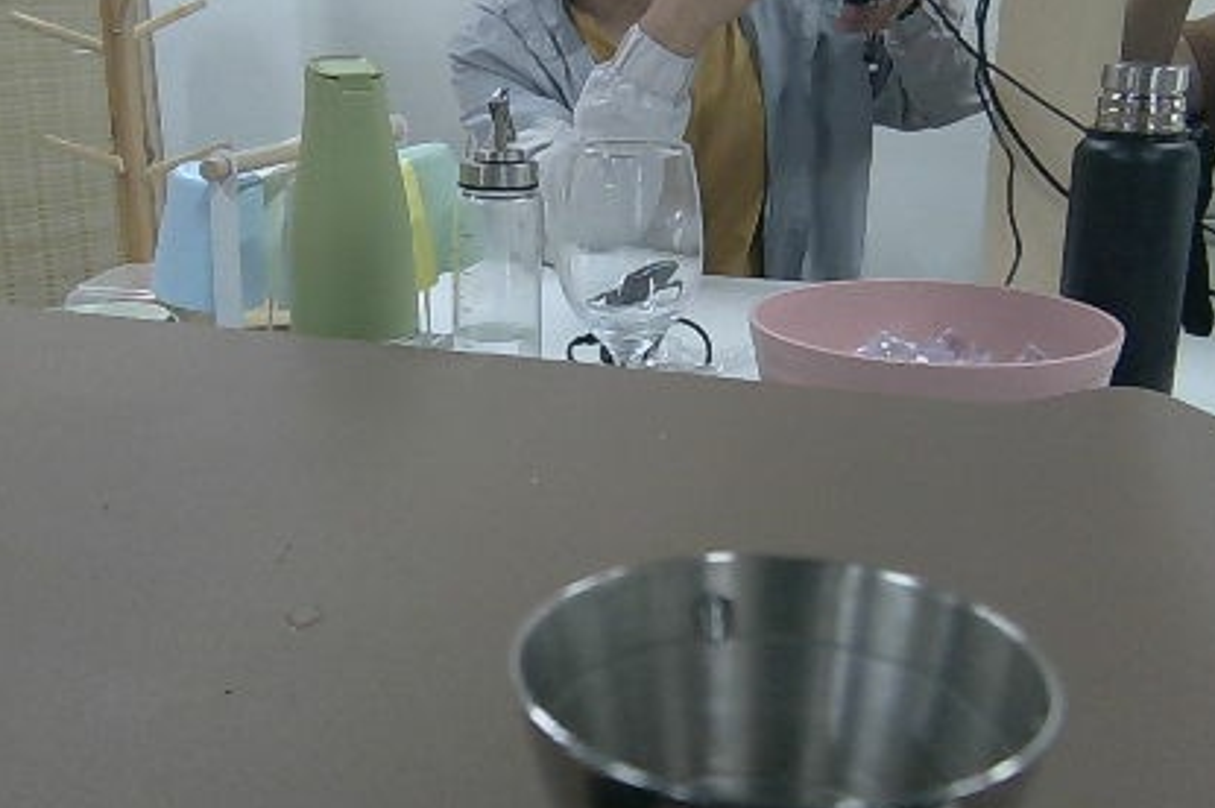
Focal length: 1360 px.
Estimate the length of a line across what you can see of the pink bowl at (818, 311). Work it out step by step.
True size ≈ 19.3 cm
Edge pixels: (749, 324), (1117, 352)
Size in pixels = √((1117 - 749)² + (352 - 324)²) = 369 px
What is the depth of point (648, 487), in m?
0.48
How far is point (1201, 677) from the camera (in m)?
0.35
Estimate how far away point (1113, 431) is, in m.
0.53
